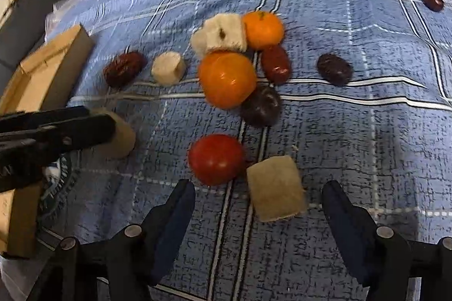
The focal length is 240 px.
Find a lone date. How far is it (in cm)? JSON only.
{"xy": [334, 68], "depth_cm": 15.3}
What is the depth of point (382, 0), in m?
0.19
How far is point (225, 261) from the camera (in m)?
0.12
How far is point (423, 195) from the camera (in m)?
0.11
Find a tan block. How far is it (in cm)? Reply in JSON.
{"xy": [277, 187], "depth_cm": 11.6}
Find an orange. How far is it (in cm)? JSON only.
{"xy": [226, 78], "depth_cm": 13.1}
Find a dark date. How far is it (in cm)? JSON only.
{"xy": [260, 105], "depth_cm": 14.6}
